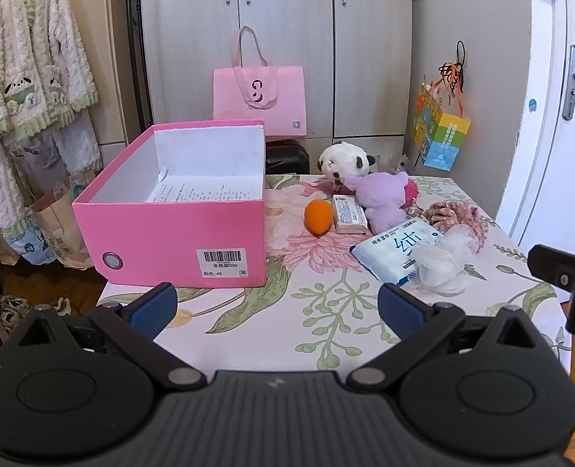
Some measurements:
- distance from camera to the purple plush at (382, 201)?
- 42.1 cm
- Let me know the depth of the small packet at (350, 214).
- 42.4 cm
- Distance of the purple plush at (382, 201) relative to the open pink box at (186, 230)?
- 26.7 cm
